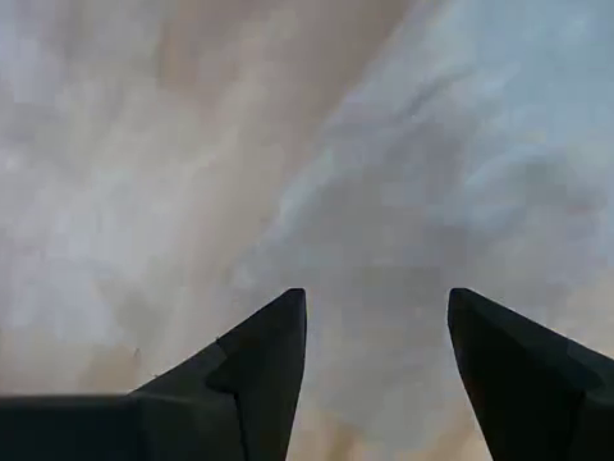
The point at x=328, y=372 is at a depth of 20.7 centimetres.
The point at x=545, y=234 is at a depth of 21.4 centimetres.
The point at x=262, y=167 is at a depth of 20.0 centimetres.
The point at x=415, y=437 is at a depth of 21.3 centimetres.
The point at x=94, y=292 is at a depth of 19.7 centimetres.
